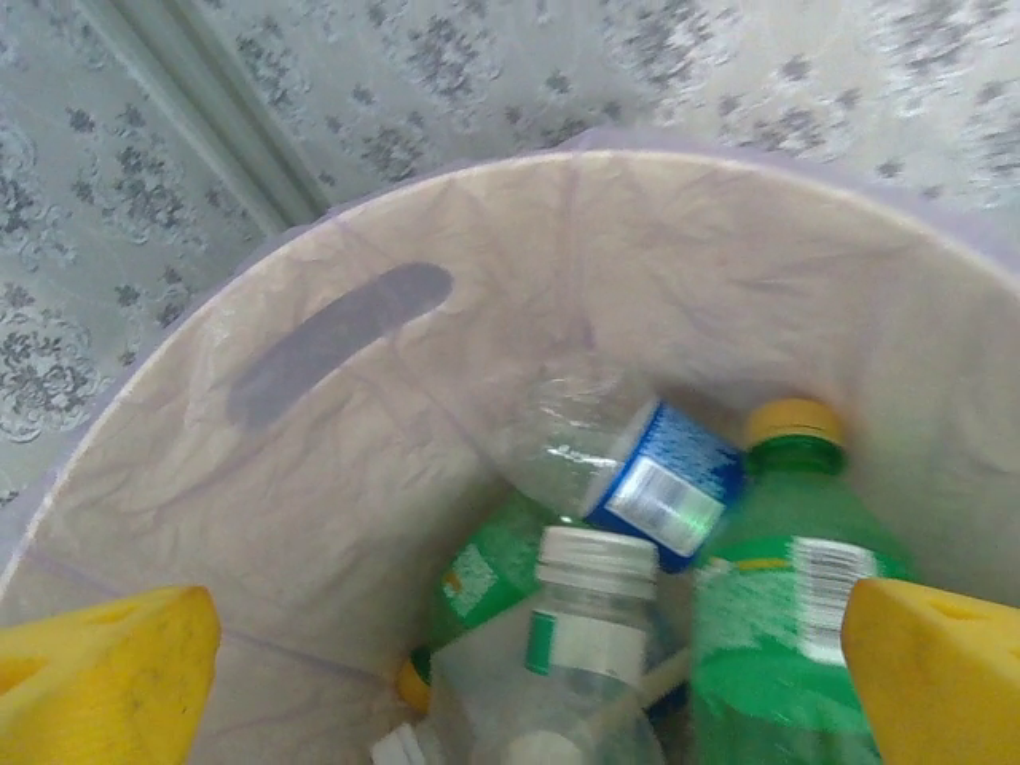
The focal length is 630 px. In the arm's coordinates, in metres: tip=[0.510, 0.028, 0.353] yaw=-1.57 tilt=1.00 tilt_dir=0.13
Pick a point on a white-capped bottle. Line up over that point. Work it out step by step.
White-capped bottle: at (592, 614)
Spot straight below the gripper: (607, 692)
Error right in the image ≈ -0.003 m
Error up in the image ≈ 0.023 m
Image right, in the arm's axes = (cos(yaw), sin(yaw)) = (cos(-1.57), sin(-1.57)) = (0.001, -1.000)
Image up, in the arm's axes = (-sin(yaw), cos(yaw)) = (1.000, 0.001)
Move = error right × image right + error up × image up = -0.003 × (0.001, -1.000) + 0.023 × (1.000, 0.001) = (0.023, 0.003) m
Goal = tip + move = (0.510, 0.028) + (0.023, 0.003) = (0.533, 0.031) m
Distance to move = √(0.023² + 0.003²) = 0.023 m
Lined up to begin with (within 0.02 m)? 0.023 ≥ 0.02, so no
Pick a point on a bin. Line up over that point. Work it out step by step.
Bin: at (526, 255)
Spot straight below the gripper: (607, 692)
Error right in the image ≈ -0.012 m
Error up in the image ≈ 0.127 m
Image right, in the arm's axes = (cos(yaw), sin(yaw)) = (cos(-1.57), sin(-1.57)) = (0.001, -1.000)
Image up, in the arm's axes = (-sin(yaw), cos(yaw)) = (1.000, 0.001)
Move = error right × image right + error up × image up = -0.012 × (0.001, -1.000) + 0.127 × (1.000, 0.001) = (0.127, 0.012) m
Goal = tip + move = (0.510, 0.028) + (0.127, 0.012) = (0.637, 0.040) m
Distance to move = √(0.127² + 0.012²) = 0.128 m
Lined up to begin with (within 0.02 m)? 0.128 ≥ 0.02, so no
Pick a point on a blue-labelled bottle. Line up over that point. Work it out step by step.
Blue-labelled bottle: at (652, 478)
Spot straight below the gripper: (607, 692)
Error right in the image ≈ 0.022 m
Error up in the image ≈ 0.064 m
Image right, in the arm's axes = (cos(yaw), sin(yaw)) = (cos(-1.57), sin(-1.57)) = (0.001, -1.000)
Image up, in the arm's axes = (-sin(yaw), cos(yaw)) = (1.000, 0.001)
Move = error right × image right + error up × image up = 0.022 × (0.001, -1.000) + 0.064 × (1.000, 0.001) = (0.064, -0.022) m
Goal = tip + move = (0.510, 0.028) + (0.064, -0.022) = (0.574, 0.006) m
Distance to move = √(0.064² + (-0.022)²) = 0.068 m
Lined up to begin with (within 0.02 m)? 0.068 ≥ 0.02, so no
